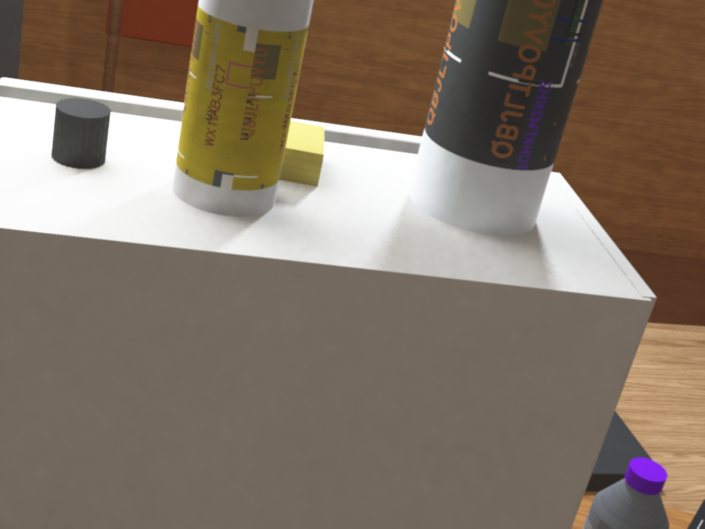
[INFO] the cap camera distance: 58.1 cm
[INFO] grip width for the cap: 2.8 cm
